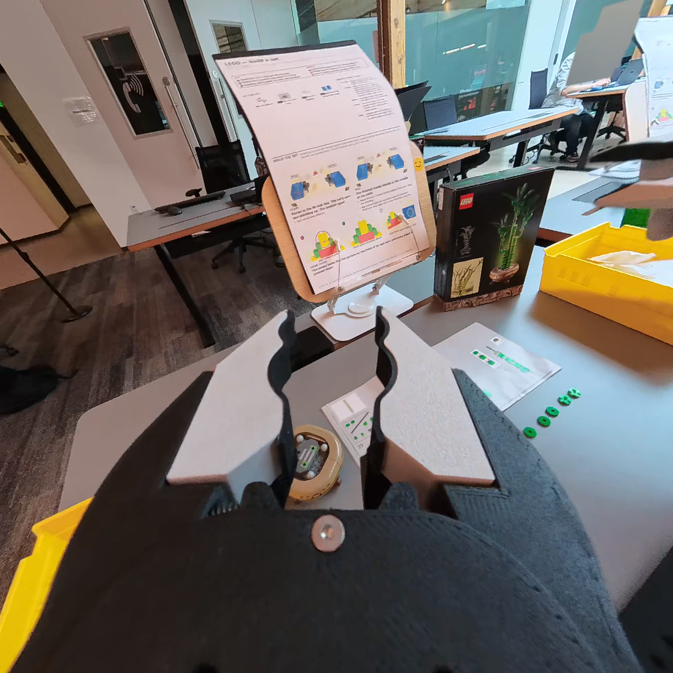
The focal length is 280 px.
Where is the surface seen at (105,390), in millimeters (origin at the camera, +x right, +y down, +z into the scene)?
(-1402, 329, 1715)

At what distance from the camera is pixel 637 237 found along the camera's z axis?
619 millimetres

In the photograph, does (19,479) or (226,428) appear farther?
(19,479)

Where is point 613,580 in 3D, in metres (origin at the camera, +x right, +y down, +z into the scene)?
(0.281, 0.248, 0.287)

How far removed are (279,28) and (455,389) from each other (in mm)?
5222

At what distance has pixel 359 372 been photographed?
55.7cm

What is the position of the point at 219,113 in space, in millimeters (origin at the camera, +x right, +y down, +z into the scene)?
(-1378, -2634, 3339)

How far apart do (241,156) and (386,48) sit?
5.271 ft

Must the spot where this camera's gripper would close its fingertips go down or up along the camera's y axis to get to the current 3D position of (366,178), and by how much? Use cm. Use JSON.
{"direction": "up", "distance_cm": 28.2}

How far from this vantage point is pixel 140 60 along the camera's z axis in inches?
113.52

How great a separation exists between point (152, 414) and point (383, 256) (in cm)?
55.6

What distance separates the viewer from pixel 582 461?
0.375 meters

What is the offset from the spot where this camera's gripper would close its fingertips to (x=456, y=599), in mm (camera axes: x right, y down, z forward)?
(19, 54, -110)

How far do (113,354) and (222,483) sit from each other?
2.496 m

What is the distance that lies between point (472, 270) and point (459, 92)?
5638 millimetres

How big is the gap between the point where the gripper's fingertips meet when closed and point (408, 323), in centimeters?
52.6

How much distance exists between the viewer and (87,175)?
327.9 centimetres

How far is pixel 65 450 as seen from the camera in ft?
4.650

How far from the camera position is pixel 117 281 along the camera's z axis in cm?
306.4

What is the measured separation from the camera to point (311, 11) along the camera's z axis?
3.286 m

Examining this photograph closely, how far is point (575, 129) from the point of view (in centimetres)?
363.3

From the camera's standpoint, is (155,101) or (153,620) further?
(155,101)

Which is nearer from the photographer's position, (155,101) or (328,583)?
(328,583)

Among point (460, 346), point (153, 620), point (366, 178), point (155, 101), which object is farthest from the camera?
point (155, 101)

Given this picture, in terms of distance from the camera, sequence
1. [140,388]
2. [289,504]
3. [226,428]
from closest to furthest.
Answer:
[226,428]
[289,504]
[140,388]

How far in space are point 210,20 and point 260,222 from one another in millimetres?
3129

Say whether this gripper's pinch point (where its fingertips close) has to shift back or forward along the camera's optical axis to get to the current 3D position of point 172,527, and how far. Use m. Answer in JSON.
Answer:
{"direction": "back", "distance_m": 0.098}
